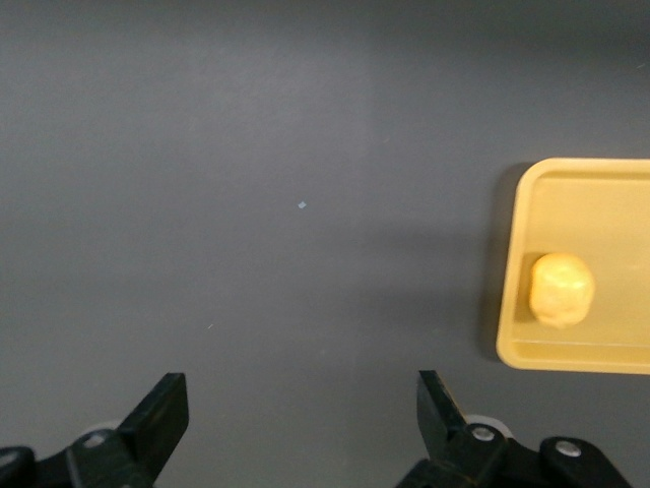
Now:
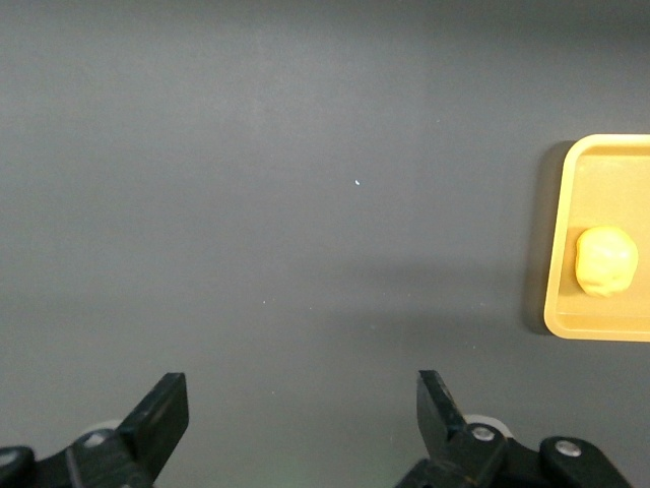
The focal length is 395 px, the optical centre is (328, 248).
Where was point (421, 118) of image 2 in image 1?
[368, 137]
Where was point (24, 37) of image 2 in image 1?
out of view
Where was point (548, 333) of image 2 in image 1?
[502, 362]
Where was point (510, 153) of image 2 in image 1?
[463, 174]
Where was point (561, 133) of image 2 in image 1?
[519, 154]
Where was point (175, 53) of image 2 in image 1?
[103, 66]
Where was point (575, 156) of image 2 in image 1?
[531, 179]
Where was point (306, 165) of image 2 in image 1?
[247, 186]
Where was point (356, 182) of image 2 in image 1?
[301, 205]
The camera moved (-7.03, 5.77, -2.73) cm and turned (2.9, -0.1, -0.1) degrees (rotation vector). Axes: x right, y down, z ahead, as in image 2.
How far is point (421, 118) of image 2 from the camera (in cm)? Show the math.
Match in image 1: (368, 137)
Lens distortion: small
Corrected for the turn = (368, 137) rotated by (-2.9, 0.1, 0.1) degrees = (368, 158)
Parallax in x = 368 - 421 = -53 px
Pixels from centre = 368 - 328 = 40 px
Depth = (focal length * move right - pixels from centre * move ahead) / parallax = (395 * (-7.03) - 40 * (-2.73)) / (-53) = (-2776.85 - (-109.2)) / (-53) = -2667.65 / (-53) = 50.3 cm
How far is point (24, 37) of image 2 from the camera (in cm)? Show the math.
Match in image 1: out of view, so can't triangulate
Estimated depth: about 51.5 cm
